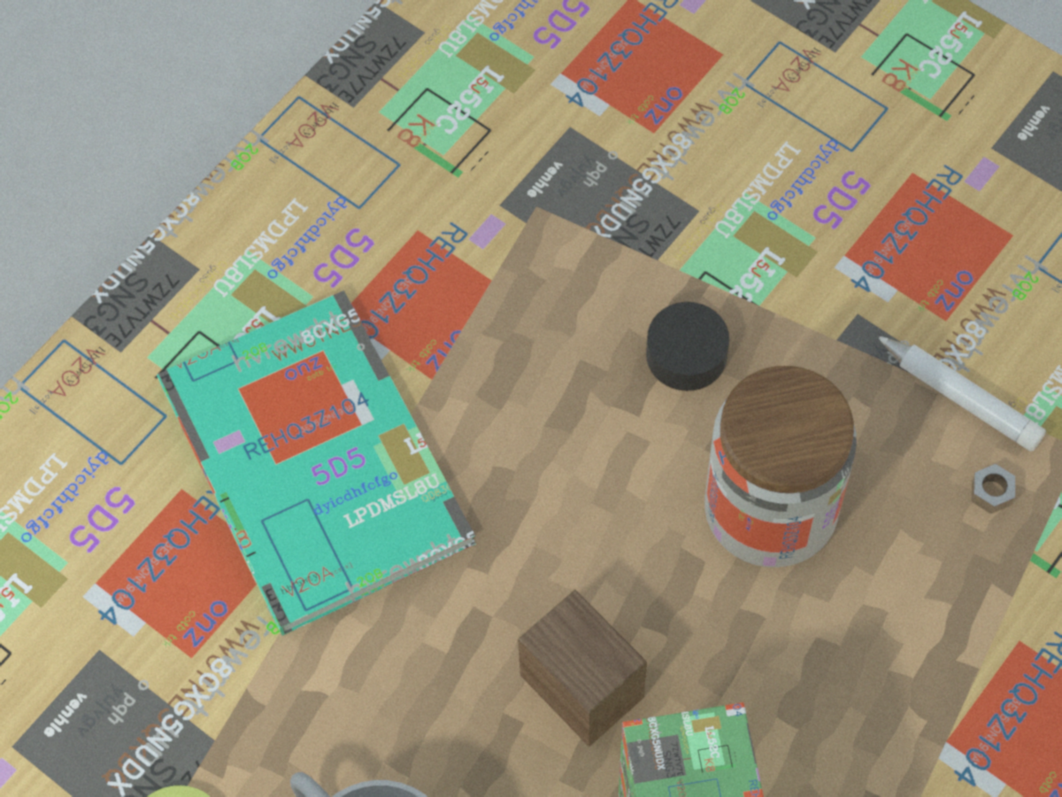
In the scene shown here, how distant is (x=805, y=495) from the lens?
1351 mm

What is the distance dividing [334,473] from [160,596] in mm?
136

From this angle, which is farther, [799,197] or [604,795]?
[799,197]

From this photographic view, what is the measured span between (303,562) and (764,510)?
29.7 centimetres

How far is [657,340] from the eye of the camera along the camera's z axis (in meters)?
1.495

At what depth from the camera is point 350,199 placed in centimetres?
157.5

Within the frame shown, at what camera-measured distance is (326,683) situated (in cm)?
142.3

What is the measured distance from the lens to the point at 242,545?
1.448m

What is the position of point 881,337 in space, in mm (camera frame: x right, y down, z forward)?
(232, -40, 1510)

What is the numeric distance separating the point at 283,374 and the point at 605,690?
1.051 feet

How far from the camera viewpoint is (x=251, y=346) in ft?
4.952

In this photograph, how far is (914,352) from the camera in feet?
4.909

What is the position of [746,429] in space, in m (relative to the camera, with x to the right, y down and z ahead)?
(0.128, 0.019, 1.351)

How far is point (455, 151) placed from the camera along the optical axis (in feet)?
5.216

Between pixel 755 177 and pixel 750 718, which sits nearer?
pixel 750 718

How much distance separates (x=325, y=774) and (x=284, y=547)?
0.148 m

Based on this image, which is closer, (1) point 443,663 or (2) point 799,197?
(1) point 443,663
